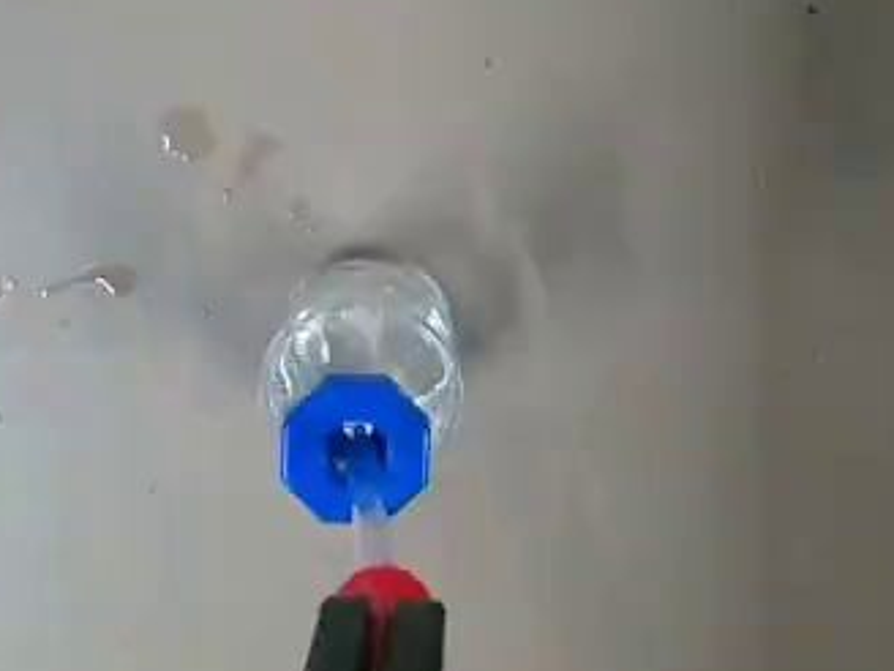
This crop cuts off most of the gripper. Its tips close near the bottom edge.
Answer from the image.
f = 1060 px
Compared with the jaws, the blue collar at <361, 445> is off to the left.
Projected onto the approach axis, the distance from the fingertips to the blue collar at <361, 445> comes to 9.3cm.
